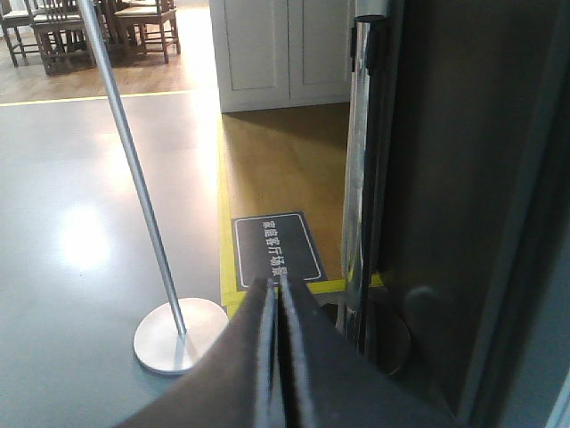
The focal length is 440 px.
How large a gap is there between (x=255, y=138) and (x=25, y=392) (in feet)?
5.780

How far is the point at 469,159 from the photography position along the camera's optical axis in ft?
2.612

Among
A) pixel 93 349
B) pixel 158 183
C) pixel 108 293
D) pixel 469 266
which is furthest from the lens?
pixel 158 183

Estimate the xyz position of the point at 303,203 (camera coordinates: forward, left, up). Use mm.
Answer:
(1948, -129, -38)

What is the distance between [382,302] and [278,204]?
70.3cm

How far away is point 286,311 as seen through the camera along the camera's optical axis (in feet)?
0.328

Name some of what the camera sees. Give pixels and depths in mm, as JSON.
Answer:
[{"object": "dark floor sign", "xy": [277, 251], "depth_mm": 1665}, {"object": "door", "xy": [463, 178], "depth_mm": 823}]

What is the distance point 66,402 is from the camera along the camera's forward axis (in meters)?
1.157

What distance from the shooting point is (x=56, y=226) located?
1.904 m

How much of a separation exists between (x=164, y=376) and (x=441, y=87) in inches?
39.31

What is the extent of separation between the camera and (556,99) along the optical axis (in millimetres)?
537

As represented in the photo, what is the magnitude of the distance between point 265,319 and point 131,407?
1.216 meters

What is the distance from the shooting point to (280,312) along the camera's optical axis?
0.338 ft

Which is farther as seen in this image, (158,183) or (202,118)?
(202,118)

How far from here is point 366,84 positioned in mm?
896

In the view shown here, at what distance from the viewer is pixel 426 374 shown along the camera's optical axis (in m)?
1.197

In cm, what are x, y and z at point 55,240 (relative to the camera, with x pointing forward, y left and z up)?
(182.0, 89.4, -18.5)

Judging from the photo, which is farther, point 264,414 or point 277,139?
point 277,139
